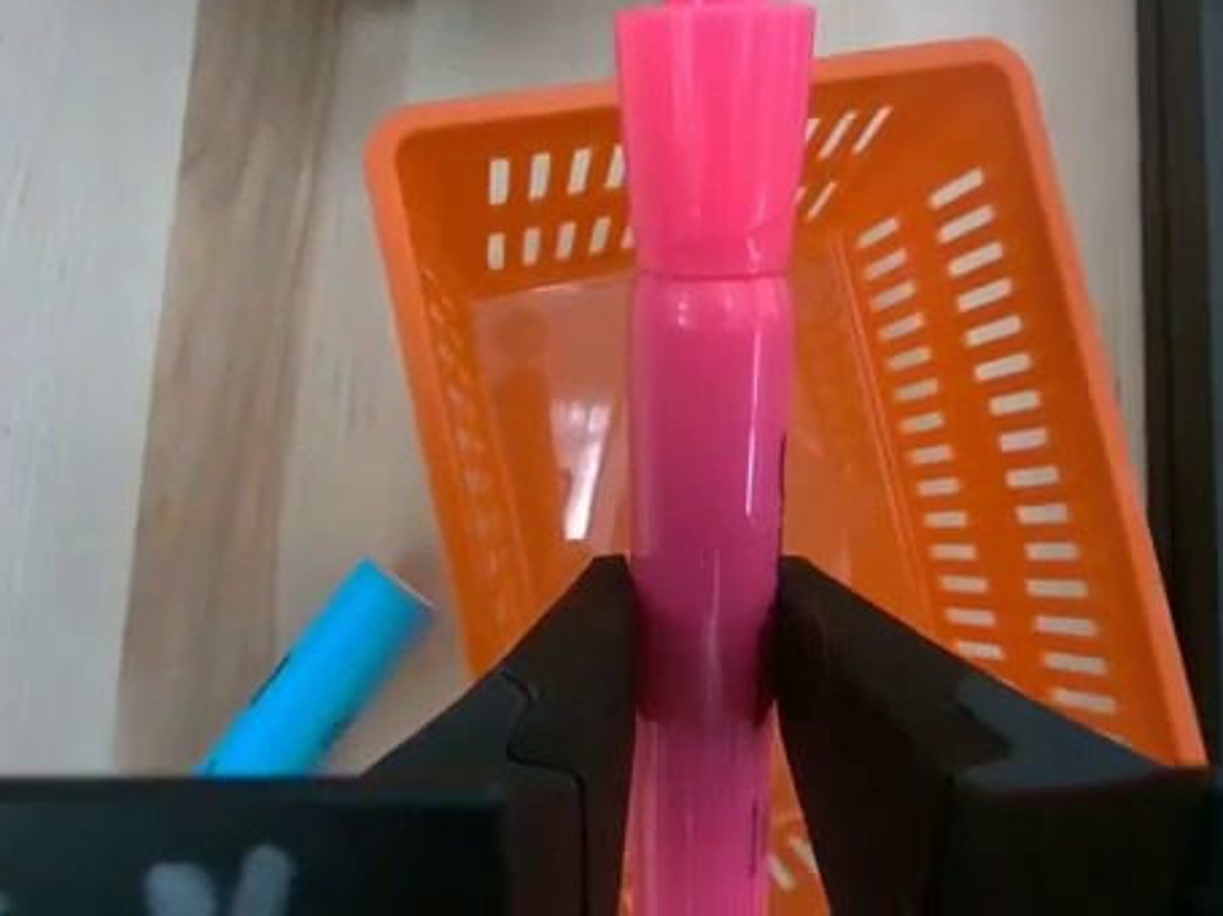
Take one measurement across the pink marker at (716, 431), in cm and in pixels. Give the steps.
Real size ≈ 1.6 cm
Opposite edges: (631, 431), (785, 431)
Size in the image = 785 − 631 = 154 px
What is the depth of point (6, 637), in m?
0.16
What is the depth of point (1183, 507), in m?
0.20
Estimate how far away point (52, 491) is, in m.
0.17
